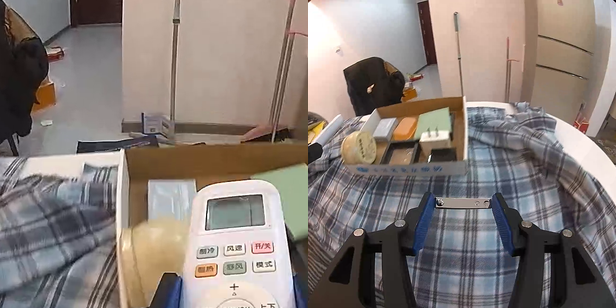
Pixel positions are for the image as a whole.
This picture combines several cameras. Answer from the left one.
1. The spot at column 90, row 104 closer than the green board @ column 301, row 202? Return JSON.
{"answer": false}
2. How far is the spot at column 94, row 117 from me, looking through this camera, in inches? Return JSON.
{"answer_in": 80.9}
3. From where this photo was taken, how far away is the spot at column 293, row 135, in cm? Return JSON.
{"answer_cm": 173.7}
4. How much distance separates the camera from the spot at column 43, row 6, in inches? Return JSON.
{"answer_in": 128.6}
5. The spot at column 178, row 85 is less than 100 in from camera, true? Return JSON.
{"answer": true}
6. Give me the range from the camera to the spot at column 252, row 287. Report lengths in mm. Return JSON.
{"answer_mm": 103}
